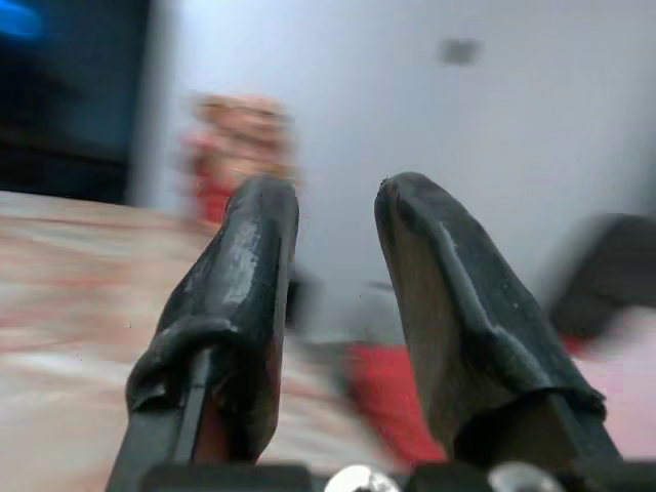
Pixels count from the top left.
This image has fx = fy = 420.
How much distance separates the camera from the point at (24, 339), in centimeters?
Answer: 34 cm or so.
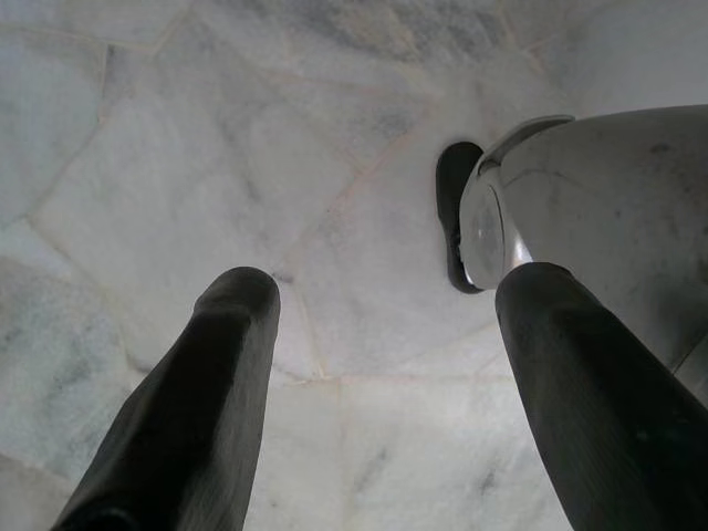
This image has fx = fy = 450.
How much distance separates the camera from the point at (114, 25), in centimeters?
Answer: 57 cm or so.
